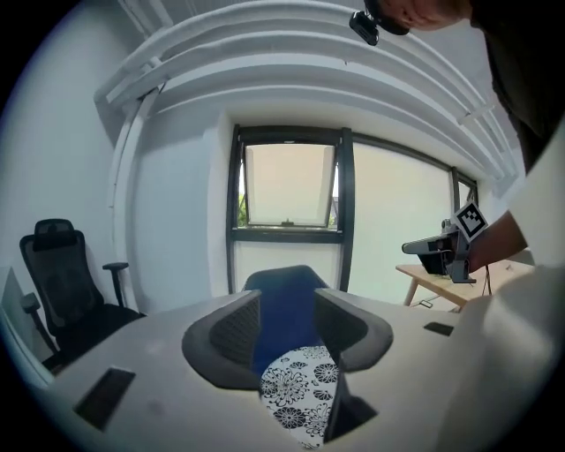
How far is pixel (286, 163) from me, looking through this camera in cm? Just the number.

105.7

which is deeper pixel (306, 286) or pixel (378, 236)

pixel (378, 236)

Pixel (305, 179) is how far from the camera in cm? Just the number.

110.3

